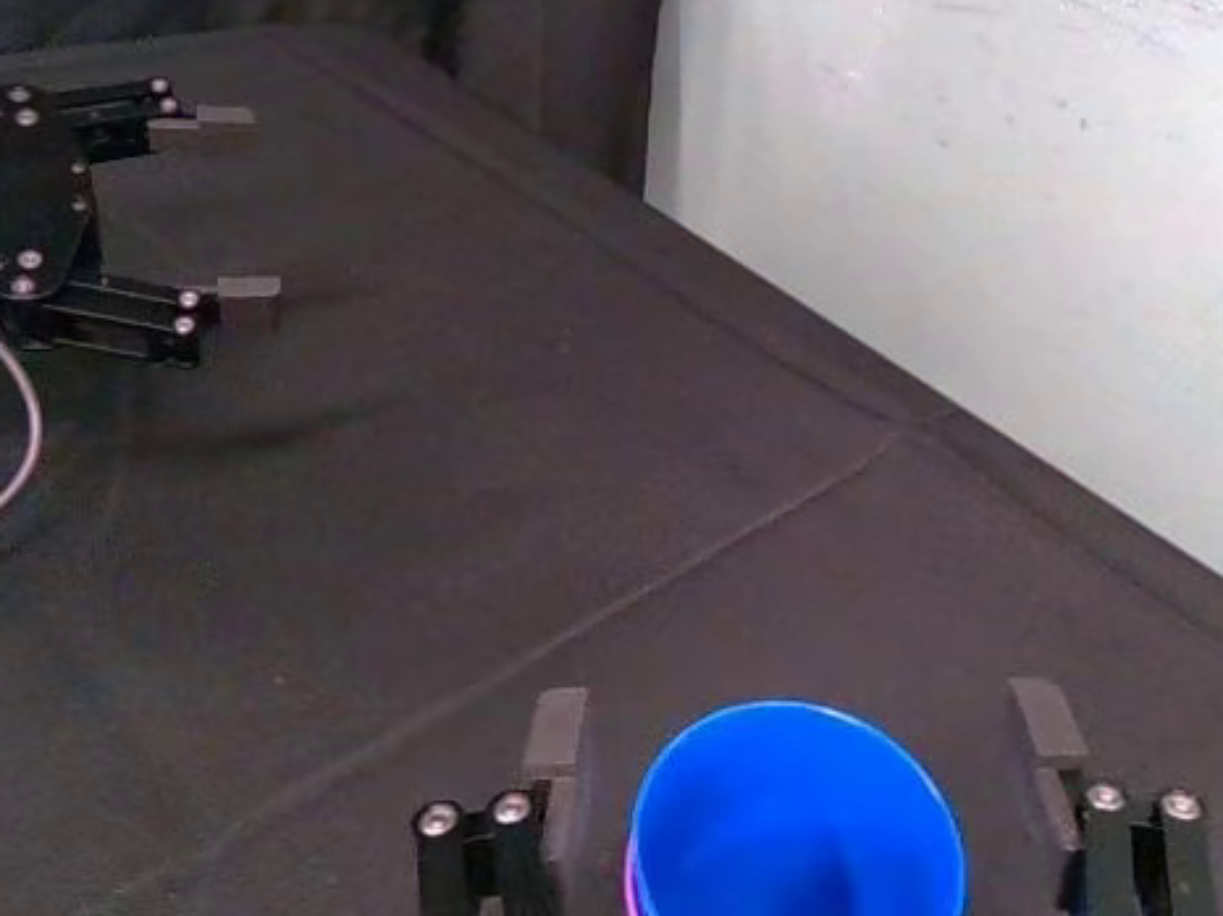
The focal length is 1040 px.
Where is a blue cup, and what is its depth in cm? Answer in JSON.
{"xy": [783, 814], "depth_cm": 23.7}
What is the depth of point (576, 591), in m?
0.360
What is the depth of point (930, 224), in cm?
79.0
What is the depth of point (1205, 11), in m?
0.584
